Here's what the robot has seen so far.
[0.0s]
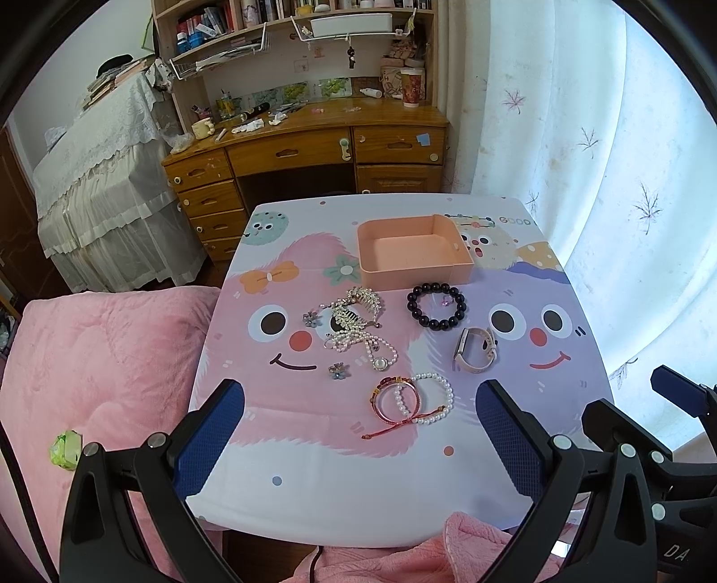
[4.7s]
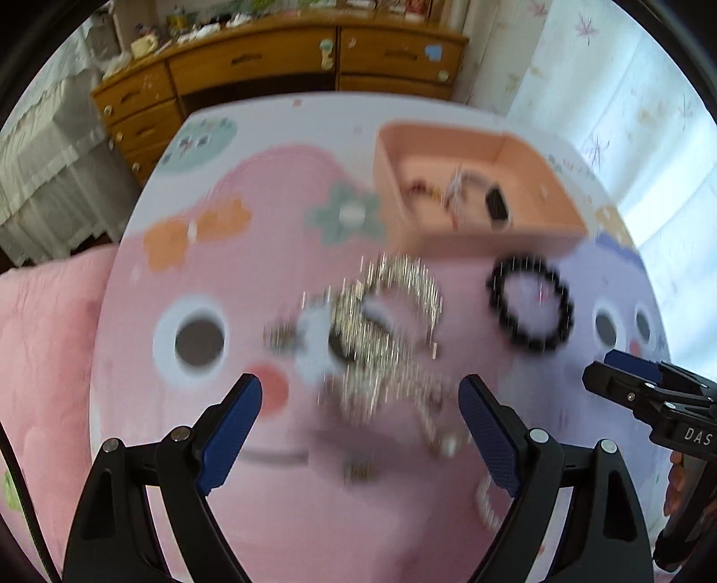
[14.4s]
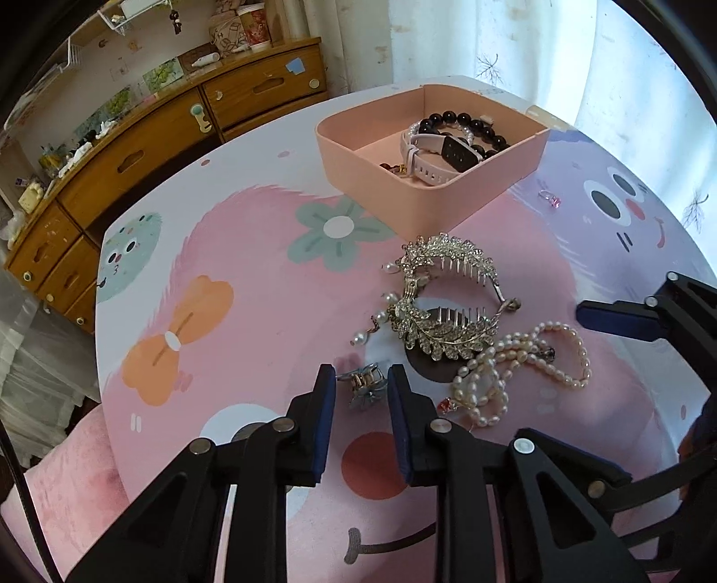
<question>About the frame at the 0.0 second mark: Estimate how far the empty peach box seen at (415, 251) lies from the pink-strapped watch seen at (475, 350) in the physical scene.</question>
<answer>20.9 cm</answer>
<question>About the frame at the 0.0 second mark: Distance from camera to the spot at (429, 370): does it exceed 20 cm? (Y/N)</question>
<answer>Y</answer>
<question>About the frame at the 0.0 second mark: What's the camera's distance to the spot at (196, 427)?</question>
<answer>7.2 cm</answer>
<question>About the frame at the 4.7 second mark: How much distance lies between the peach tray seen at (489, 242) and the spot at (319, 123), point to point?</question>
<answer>23.5 cm</answer>
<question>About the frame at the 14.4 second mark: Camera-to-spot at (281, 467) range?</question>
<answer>6.4 cm</answer>
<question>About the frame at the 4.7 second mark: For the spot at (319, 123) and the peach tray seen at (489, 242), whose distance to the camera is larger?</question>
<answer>The spot at (319, 123)</answer>
